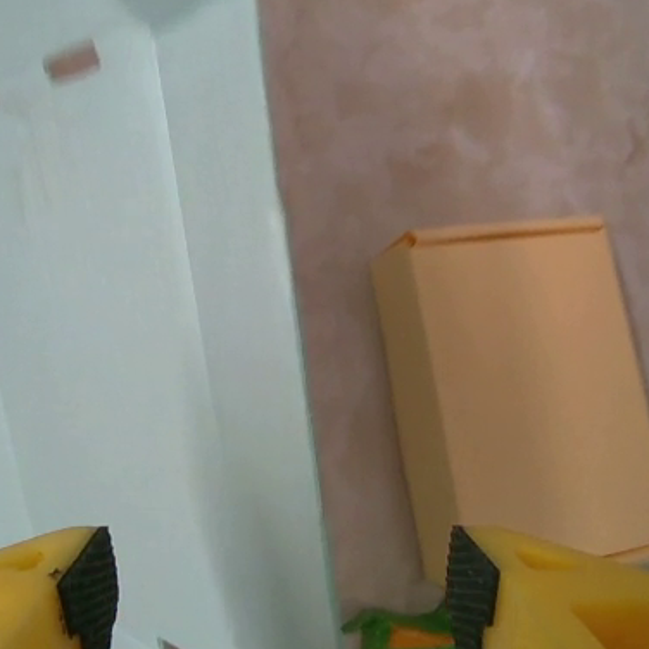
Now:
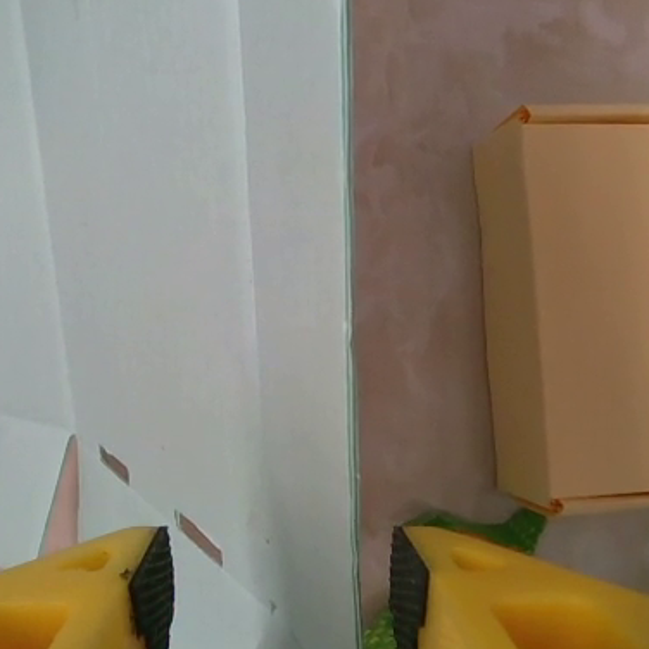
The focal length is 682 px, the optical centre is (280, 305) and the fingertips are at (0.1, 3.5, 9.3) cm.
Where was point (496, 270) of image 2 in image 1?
[401, 375]
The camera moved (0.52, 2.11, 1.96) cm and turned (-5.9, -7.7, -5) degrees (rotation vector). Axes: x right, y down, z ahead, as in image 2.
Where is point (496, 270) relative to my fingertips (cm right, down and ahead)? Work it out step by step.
In image 1: (401, 375)
Lens distortion: small
Corrected for the turn = (401, 375) rotated by (5.9, 7.7, 5) degrees = (494, 320)
Parallax in y = 320 - 270 = 50 px
Pixels from centre = 320 - 305 = 15 px
Depth = (focal length * move down - pixels from centre * move ahead) / parallax = (682 * 2.11 - 15 * 1.96) / 50 = (1439.02 - 29.4) / 50 = 1409.62 / 50 = 28.2 cm
Right of the camera = (x - centre x) * depth / focal length = (496 - 280) * 28.2 / 682 = 8.9 cm
Down from the camera = (y - centre y) * depth / focal length = (270 - 305) * 28.2 / 682 = -1.4 cm
Offset = (right, down, depth) - fingertips = (8.9, -1.4, 28.2) - (0.1, 3.5, 9.3) = (8.8, -4.9, 18.9) cm
Between the fingers? no
